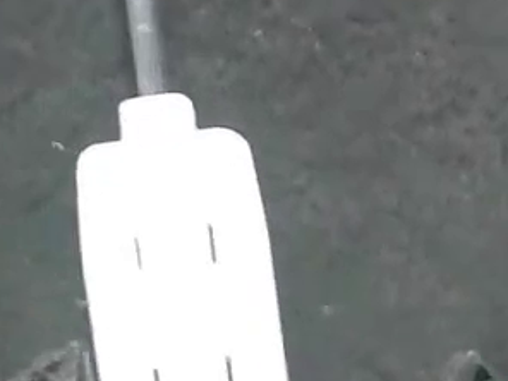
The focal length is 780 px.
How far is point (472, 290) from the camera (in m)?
0.15
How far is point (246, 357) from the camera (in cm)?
13.0
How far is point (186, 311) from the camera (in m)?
0.13
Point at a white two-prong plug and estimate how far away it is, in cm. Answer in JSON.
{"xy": [170, 206], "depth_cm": 13.1}
